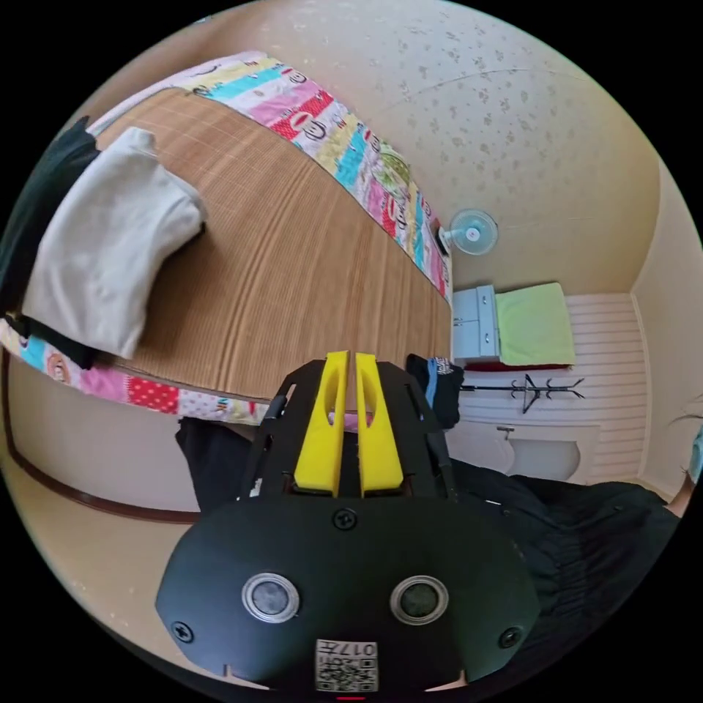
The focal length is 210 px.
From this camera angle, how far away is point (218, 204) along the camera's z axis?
29.9cm

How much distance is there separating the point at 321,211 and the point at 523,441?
238.8 cm

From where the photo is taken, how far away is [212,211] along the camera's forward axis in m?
0.292

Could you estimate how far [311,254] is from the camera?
484 millimetres

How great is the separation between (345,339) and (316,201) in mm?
416

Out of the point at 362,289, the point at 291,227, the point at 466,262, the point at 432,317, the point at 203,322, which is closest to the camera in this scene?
the point at 203,322

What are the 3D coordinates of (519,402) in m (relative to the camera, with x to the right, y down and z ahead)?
(1.657, 0.436, 1.674)

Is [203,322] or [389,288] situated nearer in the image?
[203,322]

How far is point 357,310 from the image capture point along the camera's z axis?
24.01 inches

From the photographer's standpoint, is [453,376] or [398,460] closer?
[398,460]

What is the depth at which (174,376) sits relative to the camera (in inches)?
10.37

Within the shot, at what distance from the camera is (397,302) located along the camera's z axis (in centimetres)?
78.1

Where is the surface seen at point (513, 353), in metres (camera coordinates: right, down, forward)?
(1.545, -0.055, 1.673)

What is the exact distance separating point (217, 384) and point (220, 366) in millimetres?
33

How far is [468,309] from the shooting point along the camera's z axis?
193.4 centimetres

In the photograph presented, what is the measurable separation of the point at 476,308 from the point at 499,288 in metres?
0.407

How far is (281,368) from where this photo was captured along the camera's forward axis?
421mm

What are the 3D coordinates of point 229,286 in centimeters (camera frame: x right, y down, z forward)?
(-23.7, -13.6, 33.6)

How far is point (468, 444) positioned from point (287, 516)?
2.406 metres

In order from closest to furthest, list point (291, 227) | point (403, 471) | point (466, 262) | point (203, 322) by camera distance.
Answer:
1. point (403, 471)
2. point (203, 322)
3. point (291, 227)
4. point (466, 262)

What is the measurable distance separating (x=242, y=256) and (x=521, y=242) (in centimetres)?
193.7

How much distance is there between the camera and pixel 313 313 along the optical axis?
48.6 cm

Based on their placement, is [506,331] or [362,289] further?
[506,331]
